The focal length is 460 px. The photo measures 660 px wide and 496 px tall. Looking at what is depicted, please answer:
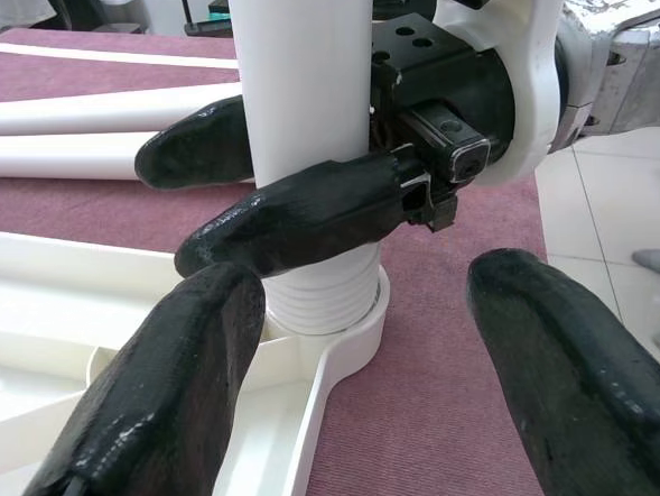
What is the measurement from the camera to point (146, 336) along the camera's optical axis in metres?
0.065

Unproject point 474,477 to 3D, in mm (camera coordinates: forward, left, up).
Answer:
(175, -56, -88)

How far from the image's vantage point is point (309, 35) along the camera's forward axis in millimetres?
104

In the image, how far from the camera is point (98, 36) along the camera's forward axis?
568mm

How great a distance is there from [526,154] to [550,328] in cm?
8.5

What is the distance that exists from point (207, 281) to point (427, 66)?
8.3 centimetres

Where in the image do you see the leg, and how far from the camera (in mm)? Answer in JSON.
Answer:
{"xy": [306, 79], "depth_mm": 110}

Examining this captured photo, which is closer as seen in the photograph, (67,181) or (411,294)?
(411,294)

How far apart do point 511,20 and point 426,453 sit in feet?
0.511

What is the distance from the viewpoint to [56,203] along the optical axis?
302 millimetres

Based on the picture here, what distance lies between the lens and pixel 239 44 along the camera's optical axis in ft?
0.365

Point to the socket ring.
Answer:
(345, 337)

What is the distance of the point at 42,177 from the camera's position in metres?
0.325

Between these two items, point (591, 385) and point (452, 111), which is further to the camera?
point (452, 111)

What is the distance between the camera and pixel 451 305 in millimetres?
234

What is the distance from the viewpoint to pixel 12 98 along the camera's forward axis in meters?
0.465

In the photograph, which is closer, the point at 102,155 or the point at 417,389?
the point at 417,389

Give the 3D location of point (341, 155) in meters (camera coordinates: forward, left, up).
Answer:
(0.126, -0.003, 0.026)
